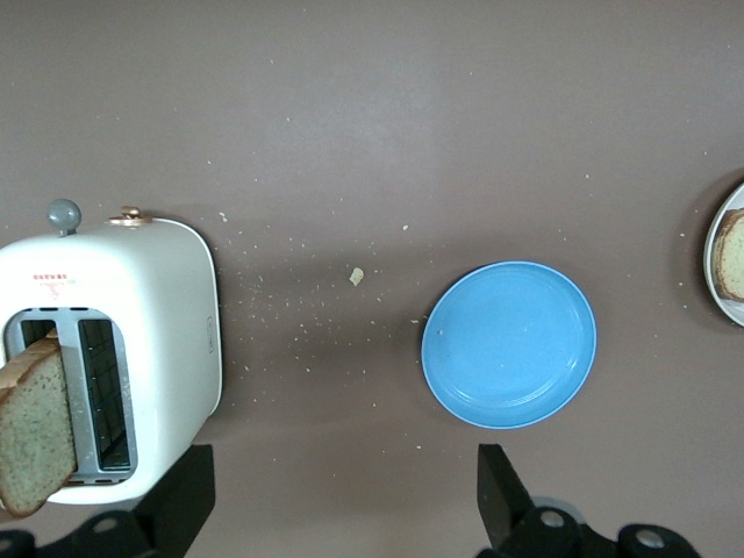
To point right at the toaster, the image-frame shift for the gripper is up.
For the fingers to line up with the bread at (37, 446), the hand should shift 0.232 meters left.
Ignoring sideways offset, the toaster is ahead of the fingertips along the gripper's axis by 0.172 meters.
The side-to-side move that centers the gripper on the toaster is 0.176 meters left.
For the fingertips to be even with the plate at (509, 336), the arm must advance 0.352 meters.
To center on the plate at (509, 336), the arm must translate right.
